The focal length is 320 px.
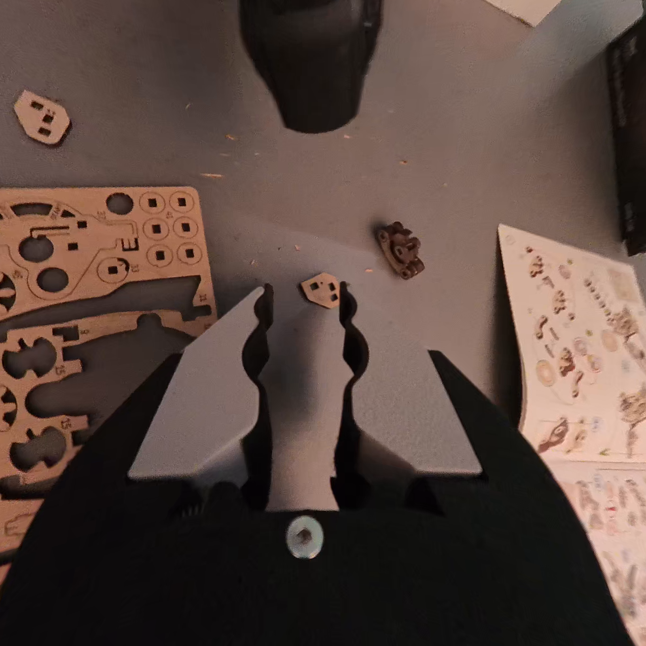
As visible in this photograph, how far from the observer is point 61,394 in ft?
0.389

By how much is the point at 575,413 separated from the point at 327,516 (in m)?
0.209

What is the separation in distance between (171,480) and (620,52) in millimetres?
446

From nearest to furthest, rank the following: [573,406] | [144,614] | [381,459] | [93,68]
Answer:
1. [144,614]
2. [381,459]
3. [93,68]
4. [573,406]

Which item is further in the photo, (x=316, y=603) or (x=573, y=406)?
(x=573, y=406)

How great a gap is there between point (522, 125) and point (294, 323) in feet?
0.767

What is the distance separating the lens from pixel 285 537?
51mm

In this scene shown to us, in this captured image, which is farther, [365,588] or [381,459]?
[381,459]

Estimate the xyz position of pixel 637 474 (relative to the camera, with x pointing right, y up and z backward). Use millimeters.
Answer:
(216, -105, -234)

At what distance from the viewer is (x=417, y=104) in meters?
0.205

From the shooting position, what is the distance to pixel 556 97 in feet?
0.854

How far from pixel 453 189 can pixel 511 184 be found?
0.177 feet

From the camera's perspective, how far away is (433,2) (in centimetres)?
22.3

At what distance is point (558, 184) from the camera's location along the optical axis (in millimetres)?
247

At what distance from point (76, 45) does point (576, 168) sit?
333mm

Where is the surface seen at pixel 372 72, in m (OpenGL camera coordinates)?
(0.030, 0.155, -0.195)

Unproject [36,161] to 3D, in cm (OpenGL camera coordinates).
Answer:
(-11.9, 6.7, -12.5)

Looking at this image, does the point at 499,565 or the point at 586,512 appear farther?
the point at 586,512

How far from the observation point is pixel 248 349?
0.097 metres

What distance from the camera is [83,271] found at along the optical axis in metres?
0.123

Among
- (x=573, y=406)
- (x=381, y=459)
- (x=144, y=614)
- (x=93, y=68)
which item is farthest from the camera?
(x=573, y=406)

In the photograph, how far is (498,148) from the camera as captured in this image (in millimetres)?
228

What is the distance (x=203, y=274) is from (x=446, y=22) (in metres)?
0.252
